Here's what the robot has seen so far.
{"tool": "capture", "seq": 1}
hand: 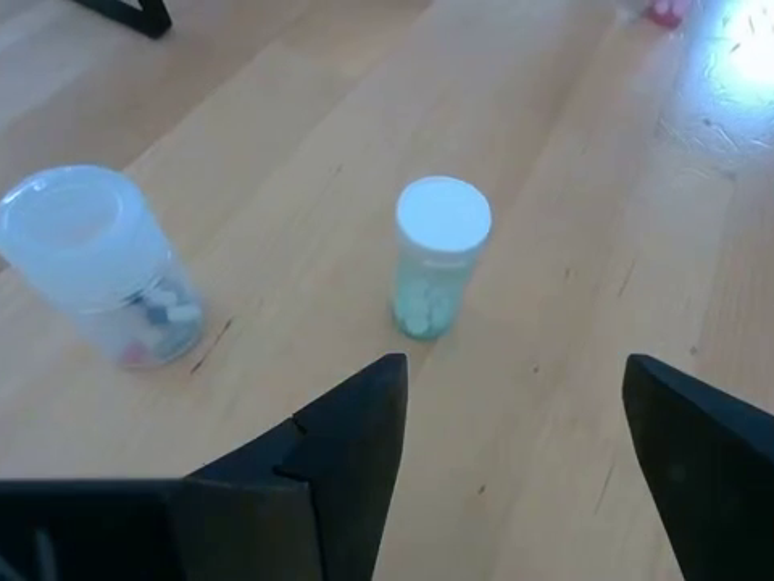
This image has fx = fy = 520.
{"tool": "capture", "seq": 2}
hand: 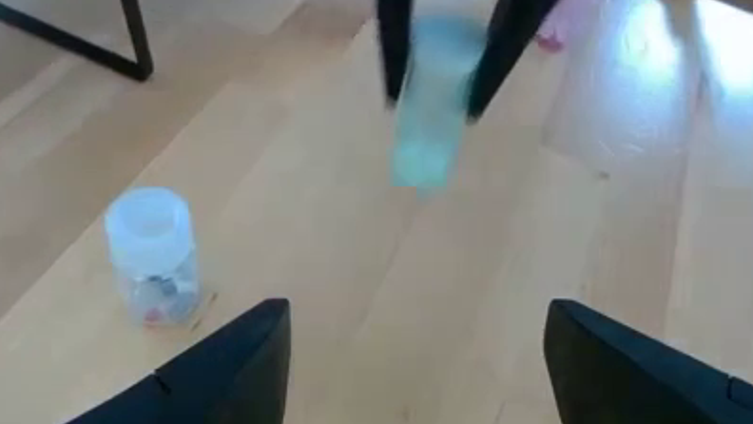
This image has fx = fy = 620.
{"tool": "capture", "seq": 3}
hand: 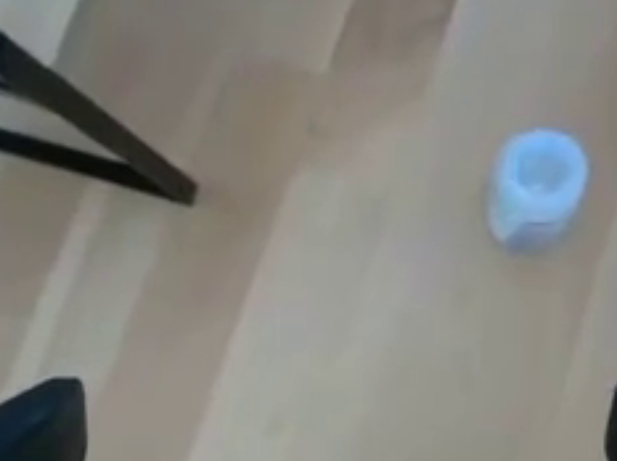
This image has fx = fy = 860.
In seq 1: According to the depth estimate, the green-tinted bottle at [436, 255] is 14cm from the camera.
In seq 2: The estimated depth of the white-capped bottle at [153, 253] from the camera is 24cm.
